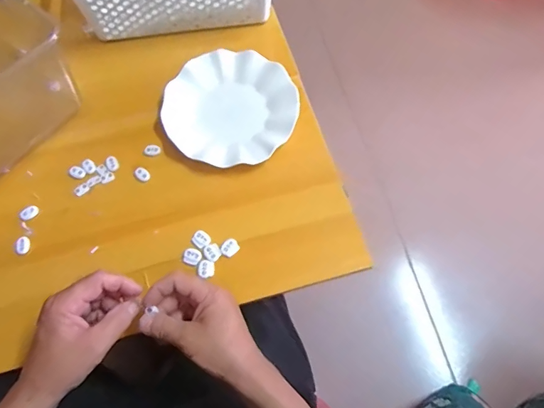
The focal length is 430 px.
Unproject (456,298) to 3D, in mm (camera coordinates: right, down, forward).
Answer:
(595, 305, 1402)

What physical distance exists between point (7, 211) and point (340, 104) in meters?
1.07

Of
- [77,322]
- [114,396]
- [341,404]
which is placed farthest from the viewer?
[341,404]

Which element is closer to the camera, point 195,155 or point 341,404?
point 195,155

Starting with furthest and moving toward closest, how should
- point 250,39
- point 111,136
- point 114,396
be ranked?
point 250,39, point 111,136, point 114,396

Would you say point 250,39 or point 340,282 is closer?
point 250,39

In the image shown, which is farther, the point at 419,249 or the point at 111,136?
the point at 419,249

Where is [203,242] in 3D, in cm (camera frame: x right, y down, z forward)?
(-8.5, 4.8, 52.9)

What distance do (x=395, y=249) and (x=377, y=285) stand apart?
12.6 cm

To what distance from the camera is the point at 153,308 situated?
0.44 m

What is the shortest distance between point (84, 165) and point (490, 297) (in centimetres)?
129.0

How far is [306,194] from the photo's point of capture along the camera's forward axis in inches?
21.83

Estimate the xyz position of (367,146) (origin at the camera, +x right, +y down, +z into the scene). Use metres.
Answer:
(0.303, -0.183, 1.373)

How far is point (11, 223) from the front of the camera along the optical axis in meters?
0.54

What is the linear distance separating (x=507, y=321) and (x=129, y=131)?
1.28 m

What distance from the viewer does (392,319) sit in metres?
1.32

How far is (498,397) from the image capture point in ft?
4.20

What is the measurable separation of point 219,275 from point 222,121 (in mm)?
218

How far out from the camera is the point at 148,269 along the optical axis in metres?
0.52

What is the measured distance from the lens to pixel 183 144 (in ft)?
1.84

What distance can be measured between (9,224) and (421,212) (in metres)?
1.22

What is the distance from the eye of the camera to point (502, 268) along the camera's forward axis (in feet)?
4.53

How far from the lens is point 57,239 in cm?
53.1
